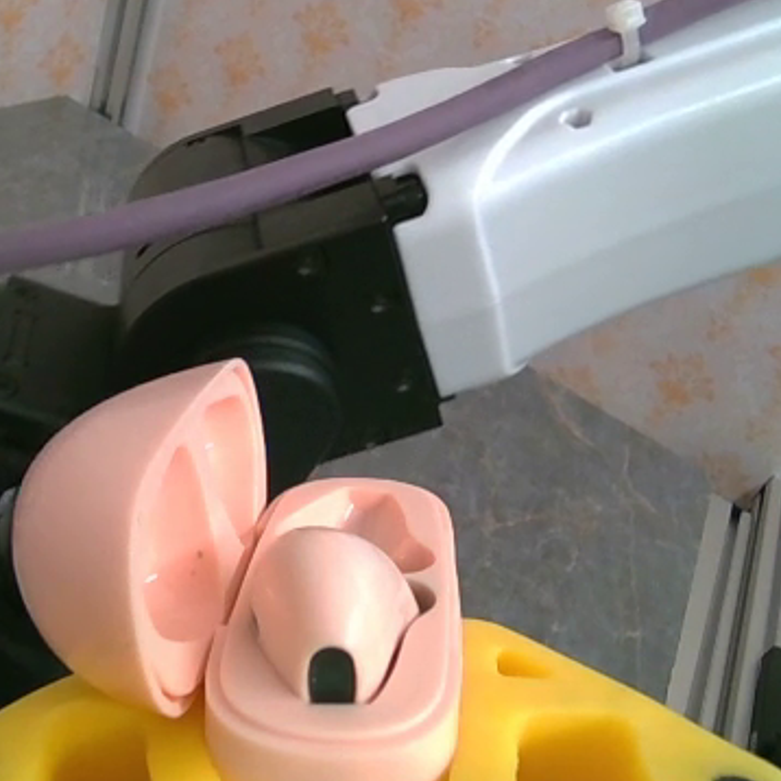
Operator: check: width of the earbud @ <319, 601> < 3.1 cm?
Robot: yes
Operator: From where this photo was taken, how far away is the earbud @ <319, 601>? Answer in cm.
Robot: approx. 6.6 cm
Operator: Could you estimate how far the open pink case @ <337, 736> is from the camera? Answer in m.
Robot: approx. 0.059 m
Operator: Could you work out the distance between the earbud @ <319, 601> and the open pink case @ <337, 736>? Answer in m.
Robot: approx. 0.010 m
